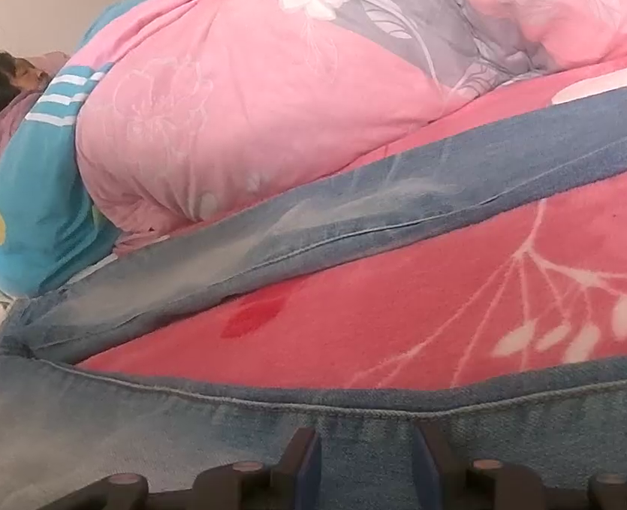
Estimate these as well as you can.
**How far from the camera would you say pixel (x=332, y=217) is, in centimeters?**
38.4

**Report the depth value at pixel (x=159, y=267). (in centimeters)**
52.6

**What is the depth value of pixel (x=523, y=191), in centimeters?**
29.0

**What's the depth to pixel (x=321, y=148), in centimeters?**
50.4

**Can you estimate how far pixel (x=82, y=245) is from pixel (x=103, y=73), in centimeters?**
21.3

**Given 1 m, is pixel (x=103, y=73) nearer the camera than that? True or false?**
true

